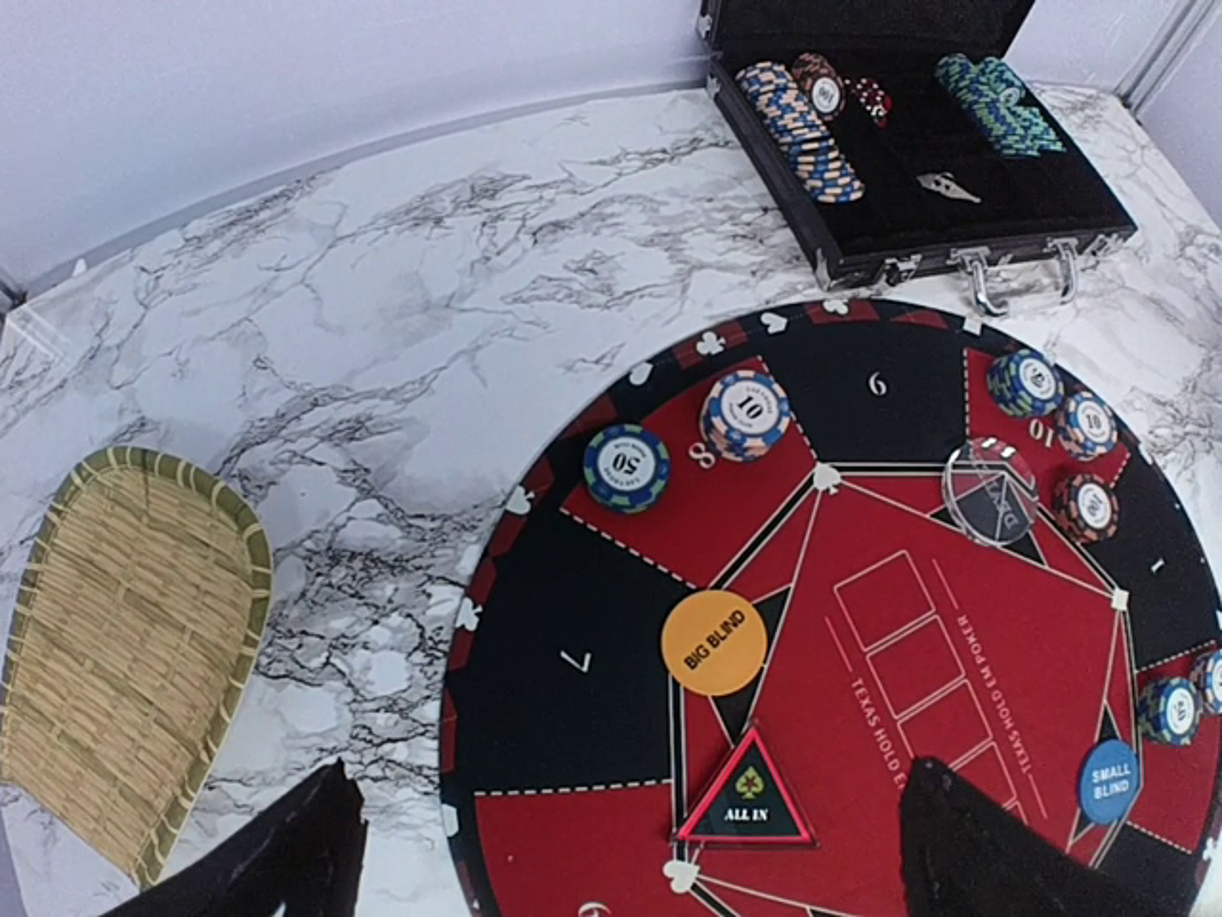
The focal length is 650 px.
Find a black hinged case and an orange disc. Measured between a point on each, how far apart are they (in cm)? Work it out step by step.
Black hinged case: at (1051, 209), depth ~ 37.9 cm
Orange disc: at (715, 639), depth ~ 28.5 cm
Gap in the image plane ~ 38.6 cm
Depth gap = 37.9 - 28.5 = 9.4 cm
Total distance = sqrt(gap in the image plane**2 + depth gap**2) = sqrt(38.6**2 + 9.4**2) = 39.7 cm
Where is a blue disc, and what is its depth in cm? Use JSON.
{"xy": [1110, 784], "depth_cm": 25.7}
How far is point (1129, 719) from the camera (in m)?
0.273
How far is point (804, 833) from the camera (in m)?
0.254
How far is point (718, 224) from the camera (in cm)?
37.7
